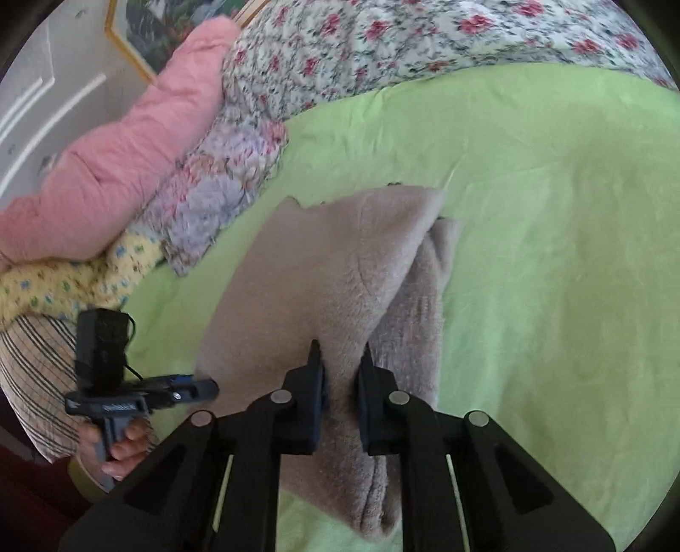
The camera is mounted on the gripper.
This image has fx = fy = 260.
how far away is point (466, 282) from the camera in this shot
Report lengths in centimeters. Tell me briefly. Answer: From where the picture was taken, point (466, 282) is about 19.8 centimeters away.
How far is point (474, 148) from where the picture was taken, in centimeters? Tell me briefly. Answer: The z-distance from the camera to point (474, 148) is 27.6 centimeters.
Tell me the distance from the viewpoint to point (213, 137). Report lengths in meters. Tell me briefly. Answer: In camera coordinates, point (213, 137) has a depth of 0.556 meters.
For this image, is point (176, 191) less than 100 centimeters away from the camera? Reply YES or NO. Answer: YES
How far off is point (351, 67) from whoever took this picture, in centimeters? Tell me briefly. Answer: The depth of point (351, 67) is 37.5 centimeters.
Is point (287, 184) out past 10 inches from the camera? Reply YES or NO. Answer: YES
